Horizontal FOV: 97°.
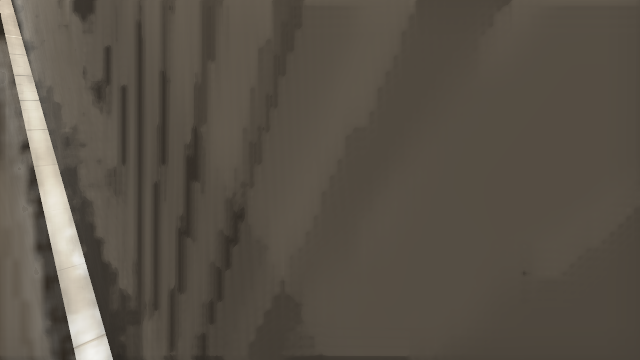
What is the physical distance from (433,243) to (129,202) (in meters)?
0.277

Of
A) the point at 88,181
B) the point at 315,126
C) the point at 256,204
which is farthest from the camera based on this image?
the point at 88,181

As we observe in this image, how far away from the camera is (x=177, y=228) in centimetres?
16.5

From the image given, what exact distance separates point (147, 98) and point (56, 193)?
1.507 m

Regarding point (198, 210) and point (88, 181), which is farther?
point (88, 181)

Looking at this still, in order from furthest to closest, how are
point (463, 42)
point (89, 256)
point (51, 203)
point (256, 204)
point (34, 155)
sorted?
point (34, 155), point (51, 203), point (89, 256), point (256, 204), point (463, 42)

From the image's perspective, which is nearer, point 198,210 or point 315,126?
point 315,126

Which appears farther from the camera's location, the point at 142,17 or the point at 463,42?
the point at 142,17

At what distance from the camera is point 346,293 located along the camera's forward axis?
0.236 feet

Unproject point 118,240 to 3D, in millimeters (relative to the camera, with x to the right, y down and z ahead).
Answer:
(-243, 73, 345)

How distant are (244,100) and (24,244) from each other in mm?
408

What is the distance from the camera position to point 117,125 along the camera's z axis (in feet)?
0.765

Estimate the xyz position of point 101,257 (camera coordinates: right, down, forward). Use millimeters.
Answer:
(-420, 149, 550)

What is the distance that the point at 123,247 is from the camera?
326 mm

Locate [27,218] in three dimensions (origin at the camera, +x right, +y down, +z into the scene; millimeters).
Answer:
(-445, 59, 436)

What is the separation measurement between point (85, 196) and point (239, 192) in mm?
637

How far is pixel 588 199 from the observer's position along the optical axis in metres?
0.036

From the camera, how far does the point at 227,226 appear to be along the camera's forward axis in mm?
116

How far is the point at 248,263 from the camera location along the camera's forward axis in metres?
0.108

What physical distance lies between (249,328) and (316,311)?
5.1 cm

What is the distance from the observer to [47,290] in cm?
47.4

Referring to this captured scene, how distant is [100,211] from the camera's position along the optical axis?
1.401 ft

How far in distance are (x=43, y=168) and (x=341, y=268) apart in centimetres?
178.0
